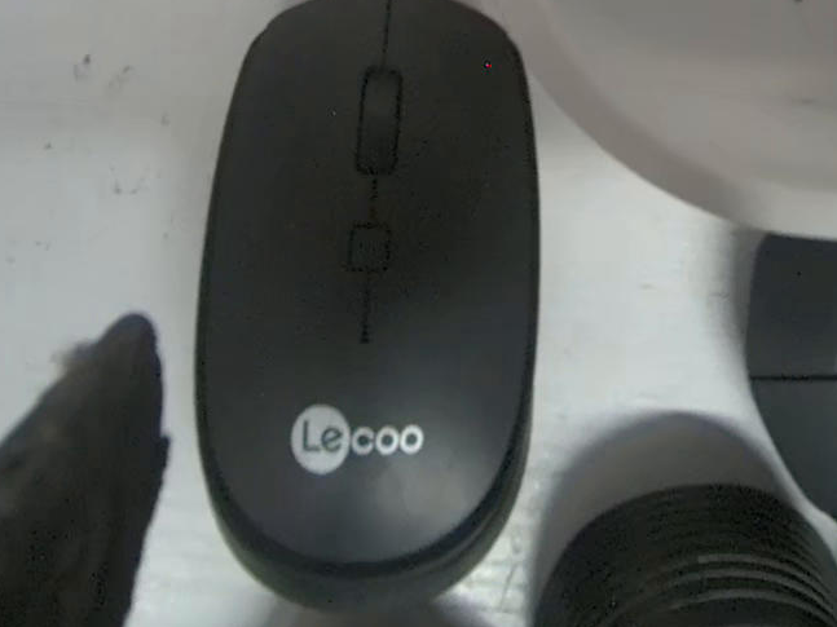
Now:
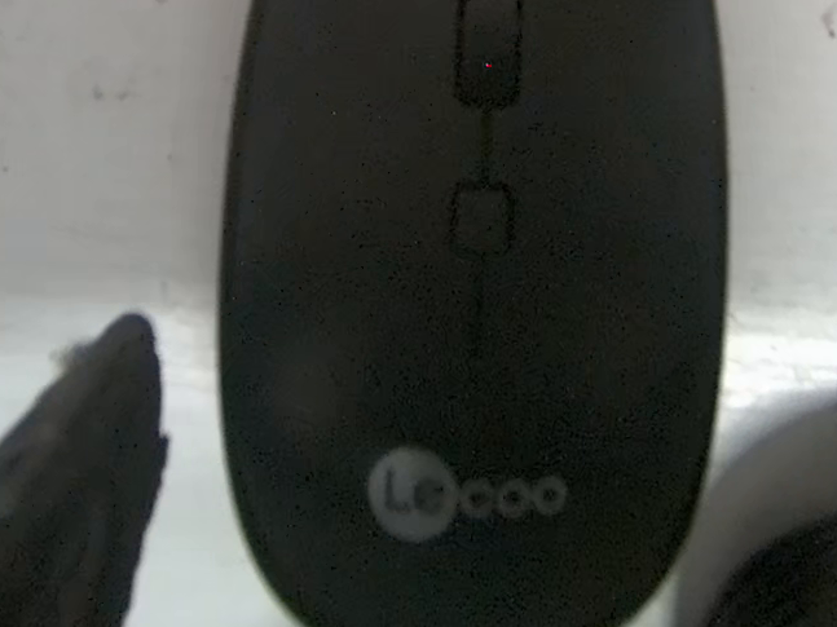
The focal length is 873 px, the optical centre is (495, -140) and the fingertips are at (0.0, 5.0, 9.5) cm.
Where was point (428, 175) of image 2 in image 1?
[335, 220]
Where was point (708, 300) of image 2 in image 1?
[522, 306]
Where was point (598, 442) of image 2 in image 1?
[445, 402]
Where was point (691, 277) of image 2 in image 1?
[510, 289]
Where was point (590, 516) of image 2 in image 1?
[439, 452]
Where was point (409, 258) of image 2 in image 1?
[320, 276]
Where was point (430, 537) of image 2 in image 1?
[331, 469]
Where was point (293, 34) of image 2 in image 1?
[249, 133]
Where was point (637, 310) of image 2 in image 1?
[474, 311]
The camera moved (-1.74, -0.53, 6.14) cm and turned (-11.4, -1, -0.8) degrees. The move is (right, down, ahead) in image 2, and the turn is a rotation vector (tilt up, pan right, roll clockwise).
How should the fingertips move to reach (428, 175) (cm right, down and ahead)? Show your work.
Match in image 1: (335, 220)
Lens distortion: small, but non-square pixels can throw off triangulation
Estimated depth ~ 9.3 cm
Right of the camera ~ -0.7 cm
Down from the camera ~ 3.1 cm
Offset = (right, down, depth) - fingertips = (-0.7, 3.1, 9.3) - (0.0, 5.0, 9.5) = (-0.7, -1.9, -0.2) cm
If I closed now, would that point be between the fingertips? maybe
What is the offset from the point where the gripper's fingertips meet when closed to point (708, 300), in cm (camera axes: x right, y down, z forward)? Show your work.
Match in image 1: (522, 306)
Lens distortion: small
With the camera's turn undone = (522, 306) rotated by (11.4, 1, 0.8) degrees = (530, 105)
Parallax in y = 105 - 300 = -195 px
Pixels from centre = 105 - (-140) = 245 px
Depth = (focal length * move down - pixels from centre * move ahead) / parallax = (873 * (-0.53) - 245 * 6.14) / (-195) = (-462.69 - 1504.3) / (-195) = -1966.99 / (-195) = 10.1 cm
Right of the camera ~ 2.5 cm
Down from the camera ~ 4.8 cm
Offset = (right, down, depth) - fingertips = (2.5, 4.8, 10.1) - (0.0, 5.0, 9.5) = (2.5, -0.2, 0.6) cm
If I closed now, would that point be between the fingertips? maybe
